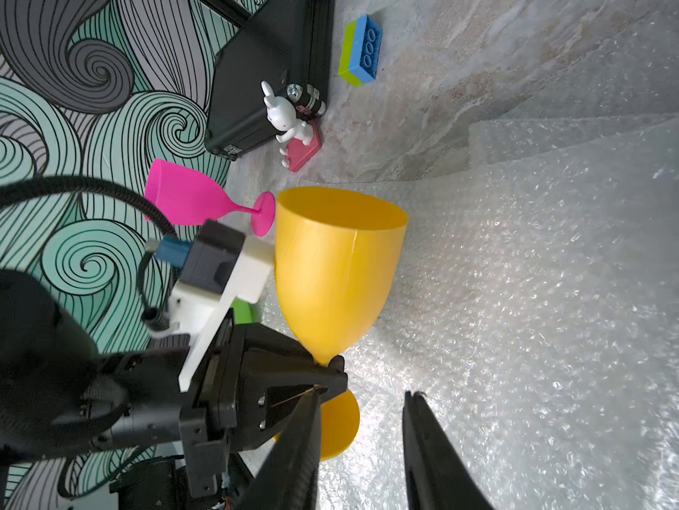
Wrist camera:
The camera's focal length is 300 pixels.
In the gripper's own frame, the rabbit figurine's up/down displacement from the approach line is 4.7 cm up.
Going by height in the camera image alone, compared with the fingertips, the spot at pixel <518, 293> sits higher.
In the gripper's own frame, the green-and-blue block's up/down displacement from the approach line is 13.7 cm up.
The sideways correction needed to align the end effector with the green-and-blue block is 0.8 cm to the right.
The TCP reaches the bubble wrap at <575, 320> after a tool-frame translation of 14.9 cm to the right, 4.7 cm down and 9.8 cm forward.
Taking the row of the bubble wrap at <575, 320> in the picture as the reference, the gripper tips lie below it.
